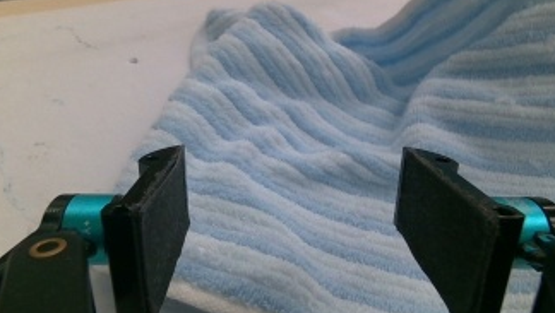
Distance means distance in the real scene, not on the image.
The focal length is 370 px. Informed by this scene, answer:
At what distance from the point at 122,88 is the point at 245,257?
0.145 metres

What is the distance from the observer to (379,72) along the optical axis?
0.223 meters

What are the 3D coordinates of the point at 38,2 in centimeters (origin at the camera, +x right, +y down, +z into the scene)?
(-19.1, -12.3, 28.4)

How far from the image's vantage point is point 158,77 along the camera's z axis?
232mm

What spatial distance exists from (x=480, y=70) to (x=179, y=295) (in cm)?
17.7

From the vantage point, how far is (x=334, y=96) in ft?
0.694

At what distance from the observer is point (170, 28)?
281mm

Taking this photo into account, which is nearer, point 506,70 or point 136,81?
point 506,70

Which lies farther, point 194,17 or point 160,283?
point 194,17

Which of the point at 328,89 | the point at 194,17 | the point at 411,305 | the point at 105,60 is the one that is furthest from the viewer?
the point at 194,17

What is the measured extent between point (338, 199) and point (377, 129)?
0.053 m

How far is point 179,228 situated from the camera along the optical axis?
0.289ft

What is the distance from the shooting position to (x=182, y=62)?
0.248m

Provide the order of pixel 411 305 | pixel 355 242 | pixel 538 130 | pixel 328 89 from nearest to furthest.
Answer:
pixel 411 305 → pixel 355 242 → pixel 538 130 → pixel 328 89

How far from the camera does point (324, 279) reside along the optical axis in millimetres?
132

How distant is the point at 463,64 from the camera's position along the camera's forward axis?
19.6 centimetres

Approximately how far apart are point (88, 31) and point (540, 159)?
0.928 ft

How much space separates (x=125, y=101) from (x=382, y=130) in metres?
0.145

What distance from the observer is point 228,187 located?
0.158 m

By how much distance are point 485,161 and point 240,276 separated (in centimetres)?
12.6

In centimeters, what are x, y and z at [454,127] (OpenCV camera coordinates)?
(8.6, -1.4, 18.5)

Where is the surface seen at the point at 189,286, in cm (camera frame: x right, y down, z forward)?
(-3.0, 4.4, 12.4)
